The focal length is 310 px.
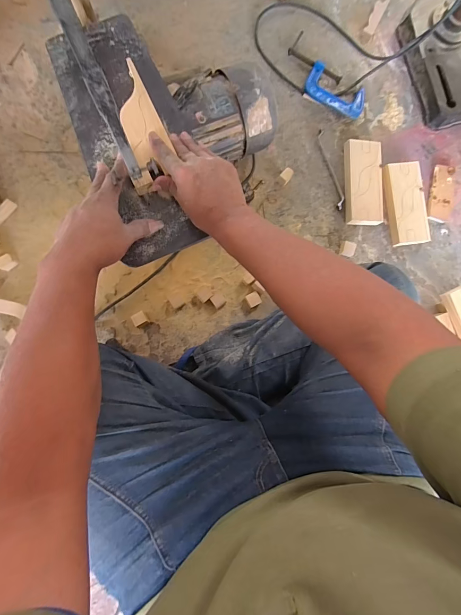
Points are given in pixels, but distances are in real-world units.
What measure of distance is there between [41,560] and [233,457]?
8.50 inches

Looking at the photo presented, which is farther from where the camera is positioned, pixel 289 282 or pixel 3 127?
pixel 3 127

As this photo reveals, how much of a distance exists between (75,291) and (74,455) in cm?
15.6

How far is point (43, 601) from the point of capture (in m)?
0.196

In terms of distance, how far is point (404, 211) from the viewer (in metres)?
0.669

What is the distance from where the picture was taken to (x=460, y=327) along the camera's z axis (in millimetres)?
636

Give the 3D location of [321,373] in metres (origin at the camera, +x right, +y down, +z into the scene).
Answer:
(0.135, 0.098, 0.456)

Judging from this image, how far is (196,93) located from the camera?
1.613ft

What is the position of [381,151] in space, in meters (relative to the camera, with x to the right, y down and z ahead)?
(0.331, -0.341, 0.672)

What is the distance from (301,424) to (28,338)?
13.42 inches

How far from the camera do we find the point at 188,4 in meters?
0.656

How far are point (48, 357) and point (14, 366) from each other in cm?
2.6

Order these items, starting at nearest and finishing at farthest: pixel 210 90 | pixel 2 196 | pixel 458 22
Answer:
pixel 210 90
pixel 2 196
pixel 458 22

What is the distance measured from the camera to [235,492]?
0.355m

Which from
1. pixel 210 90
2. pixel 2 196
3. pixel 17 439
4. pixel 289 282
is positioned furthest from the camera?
pixel 2 196

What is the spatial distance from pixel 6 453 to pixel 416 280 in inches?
30.06

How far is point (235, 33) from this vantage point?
664 mm

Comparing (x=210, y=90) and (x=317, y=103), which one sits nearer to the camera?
(x=210, y=90)

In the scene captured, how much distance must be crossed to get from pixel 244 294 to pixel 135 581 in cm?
46.7

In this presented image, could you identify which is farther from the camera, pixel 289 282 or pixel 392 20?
pixel 392 20

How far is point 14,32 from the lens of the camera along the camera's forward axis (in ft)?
1.975

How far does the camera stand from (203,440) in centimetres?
37.5

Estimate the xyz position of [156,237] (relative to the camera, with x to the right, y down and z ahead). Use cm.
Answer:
(-10.9, -10.4, 45.4)
